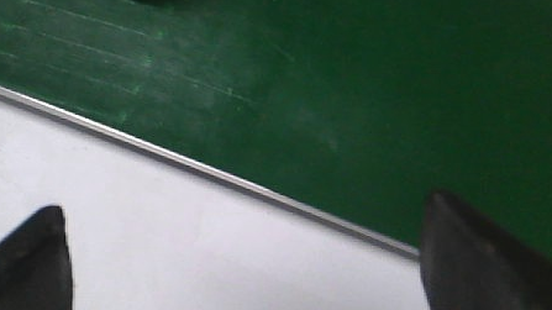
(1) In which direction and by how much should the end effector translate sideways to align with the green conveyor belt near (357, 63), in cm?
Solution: 5 right
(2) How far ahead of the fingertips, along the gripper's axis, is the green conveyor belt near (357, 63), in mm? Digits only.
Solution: 178
